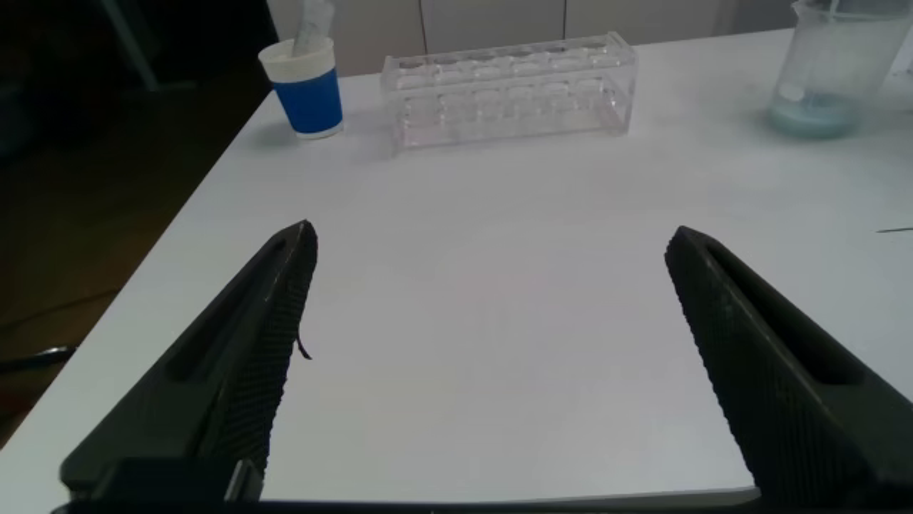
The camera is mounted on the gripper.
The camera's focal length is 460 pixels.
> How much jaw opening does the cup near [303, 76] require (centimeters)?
approx. 6.4 cm
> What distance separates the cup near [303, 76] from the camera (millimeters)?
approx. 467 mm
